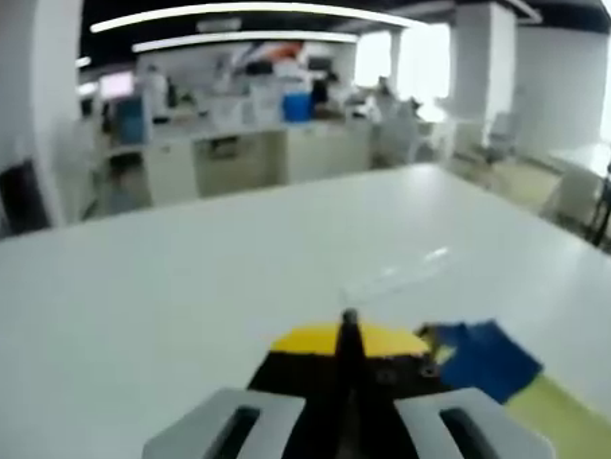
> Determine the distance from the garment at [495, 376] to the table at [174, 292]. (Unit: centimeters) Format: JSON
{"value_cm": 59.5}
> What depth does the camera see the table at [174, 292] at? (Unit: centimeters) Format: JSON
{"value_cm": 53.8}
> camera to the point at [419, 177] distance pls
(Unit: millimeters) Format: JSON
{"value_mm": 1074}
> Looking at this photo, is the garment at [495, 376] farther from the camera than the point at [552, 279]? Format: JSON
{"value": false}
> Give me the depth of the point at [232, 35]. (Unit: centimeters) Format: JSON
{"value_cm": 505.1}
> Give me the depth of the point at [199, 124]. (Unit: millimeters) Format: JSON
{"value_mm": 2394}
